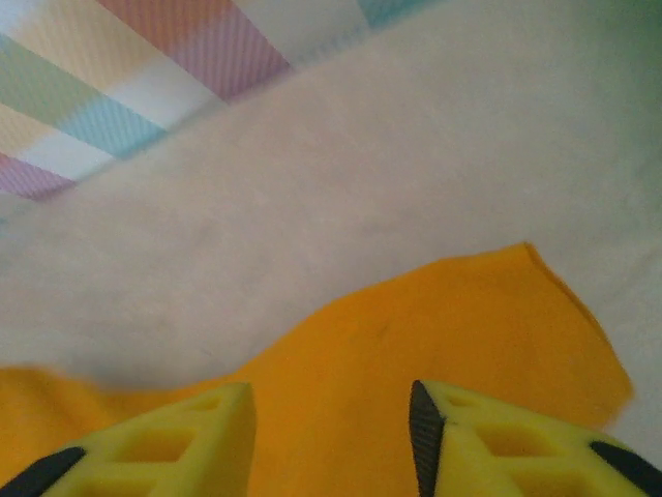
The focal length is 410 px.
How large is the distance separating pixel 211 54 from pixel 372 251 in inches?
9.79

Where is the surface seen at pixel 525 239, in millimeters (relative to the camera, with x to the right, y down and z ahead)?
(131, -7, 265)

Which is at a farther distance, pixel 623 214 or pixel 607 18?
pixel 607 18

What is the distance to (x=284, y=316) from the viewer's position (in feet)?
1.122

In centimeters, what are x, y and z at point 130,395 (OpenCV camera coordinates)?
(-17.4, 12.9, 36.0)

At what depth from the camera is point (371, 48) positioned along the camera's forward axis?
35.8 cm

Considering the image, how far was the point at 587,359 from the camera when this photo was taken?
23.4 cm

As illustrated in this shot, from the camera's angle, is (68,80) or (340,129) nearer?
(340,129)

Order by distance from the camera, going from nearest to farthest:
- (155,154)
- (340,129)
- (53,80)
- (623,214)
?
1. (623,214)
2. (340,129)
3. (53,80)
4. (155,154)

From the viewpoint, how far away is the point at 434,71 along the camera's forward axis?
322mm

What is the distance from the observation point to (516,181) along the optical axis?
0.275 m

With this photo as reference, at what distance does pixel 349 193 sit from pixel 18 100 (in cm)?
35.4

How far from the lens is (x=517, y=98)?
0.941ft

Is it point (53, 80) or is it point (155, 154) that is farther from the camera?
point (155, 154)

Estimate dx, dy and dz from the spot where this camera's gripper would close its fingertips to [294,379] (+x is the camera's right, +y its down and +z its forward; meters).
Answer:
(-0.026, 0.062, 0.213)

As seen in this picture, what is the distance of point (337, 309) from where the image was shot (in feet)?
1.023

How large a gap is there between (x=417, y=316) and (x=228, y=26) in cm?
29.9

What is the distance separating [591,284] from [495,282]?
2.12 inches

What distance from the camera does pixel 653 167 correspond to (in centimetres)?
24.0

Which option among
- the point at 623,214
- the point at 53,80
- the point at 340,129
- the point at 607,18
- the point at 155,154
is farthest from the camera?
the point at 155,154

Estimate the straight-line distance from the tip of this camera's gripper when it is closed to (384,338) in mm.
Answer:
203

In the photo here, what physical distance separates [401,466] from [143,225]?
0.364 m

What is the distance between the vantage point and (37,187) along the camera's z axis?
21.89 inches

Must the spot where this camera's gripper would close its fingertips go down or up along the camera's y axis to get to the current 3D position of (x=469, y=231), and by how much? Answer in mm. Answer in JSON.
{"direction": "up", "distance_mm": 48}

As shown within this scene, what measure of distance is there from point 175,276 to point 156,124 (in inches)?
7.34

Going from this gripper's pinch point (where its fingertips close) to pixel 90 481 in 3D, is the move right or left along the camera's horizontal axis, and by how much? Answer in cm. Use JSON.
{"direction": "left", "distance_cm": 3.4}

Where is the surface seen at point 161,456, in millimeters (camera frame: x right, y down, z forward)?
(-29, 37, 72)
